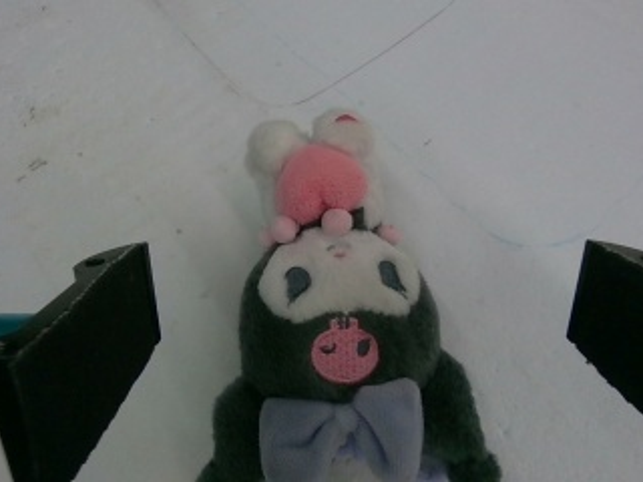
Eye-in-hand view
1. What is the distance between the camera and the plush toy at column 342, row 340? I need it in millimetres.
123
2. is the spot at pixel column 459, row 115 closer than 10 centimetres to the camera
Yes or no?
No.
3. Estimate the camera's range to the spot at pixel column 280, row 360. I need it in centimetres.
12.4
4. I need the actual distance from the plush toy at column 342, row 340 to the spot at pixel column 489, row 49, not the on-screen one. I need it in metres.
0.181
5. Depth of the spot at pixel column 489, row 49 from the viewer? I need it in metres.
0.224
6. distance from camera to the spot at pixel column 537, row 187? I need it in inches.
7.6
